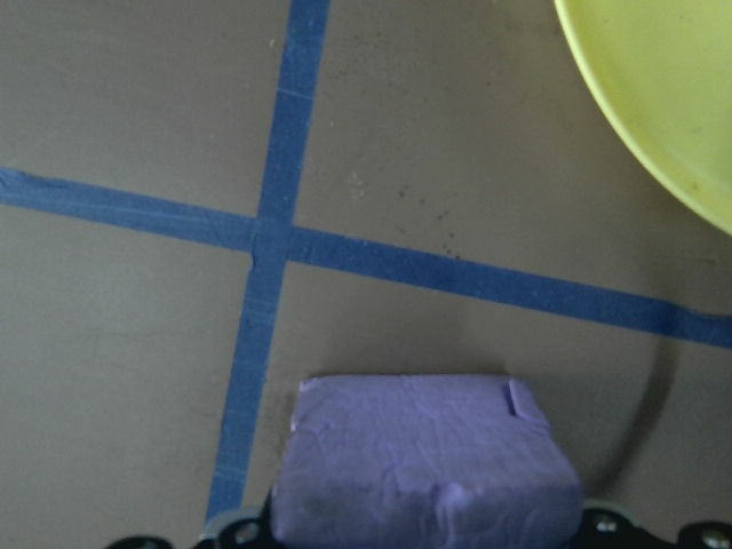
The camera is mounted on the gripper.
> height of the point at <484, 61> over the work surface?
approximately 0.0cm
